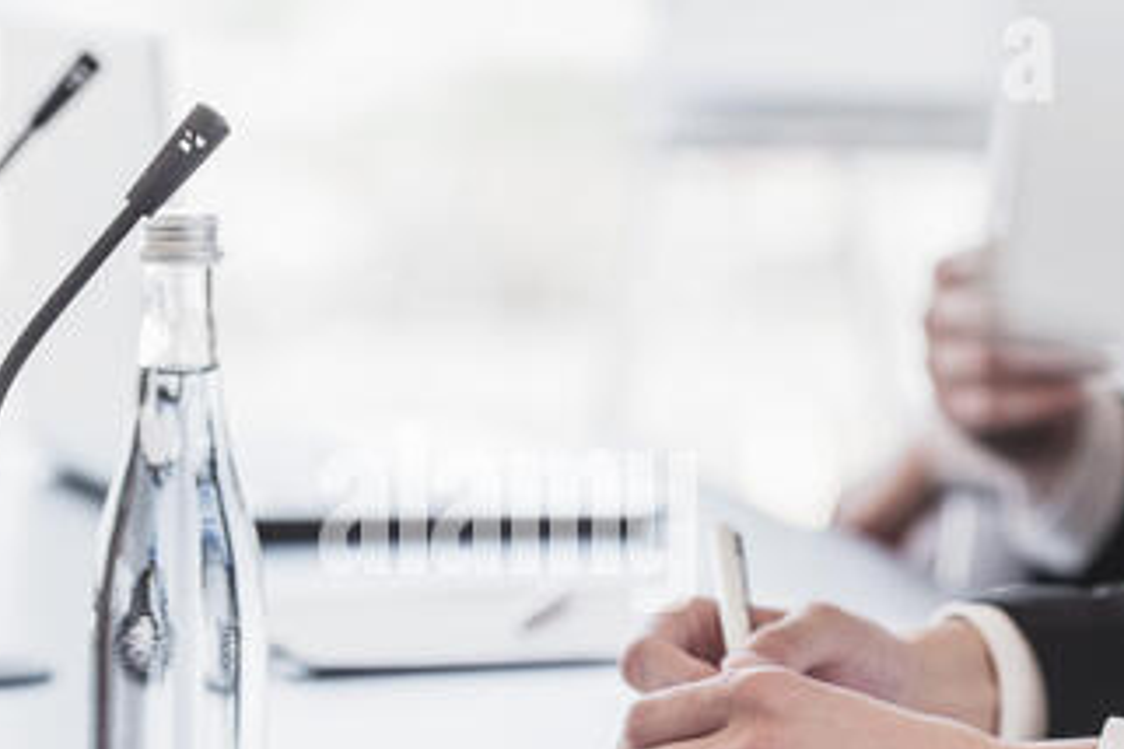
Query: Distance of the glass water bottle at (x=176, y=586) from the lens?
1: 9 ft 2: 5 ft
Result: 2
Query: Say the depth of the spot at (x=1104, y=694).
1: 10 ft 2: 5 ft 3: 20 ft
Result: 2
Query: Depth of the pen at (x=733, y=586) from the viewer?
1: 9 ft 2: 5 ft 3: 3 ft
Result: 2
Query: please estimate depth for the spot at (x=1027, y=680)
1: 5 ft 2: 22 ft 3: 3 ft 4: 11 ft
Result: 1
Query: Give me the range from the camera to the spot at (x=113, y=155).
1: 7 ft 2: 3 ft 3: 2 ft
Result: 1
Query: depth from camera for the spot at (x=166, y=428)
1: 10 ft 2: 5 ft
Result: 2
